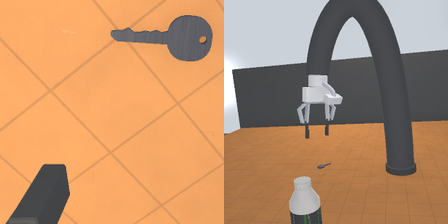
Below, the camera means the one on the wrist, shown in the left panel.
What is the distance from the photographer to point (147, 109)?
22.9cm

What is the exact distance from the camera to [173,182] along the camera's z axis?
247 mm

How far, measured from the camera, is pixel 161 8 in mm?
207

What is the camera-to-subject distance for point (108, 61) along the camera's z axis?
219mm

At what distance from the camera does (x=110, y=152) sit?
0.240m

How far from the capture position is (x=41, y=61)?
221mm

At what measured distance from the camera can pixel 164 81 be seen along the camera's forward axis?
222 mm

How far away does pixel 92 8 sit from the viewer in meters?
0.209
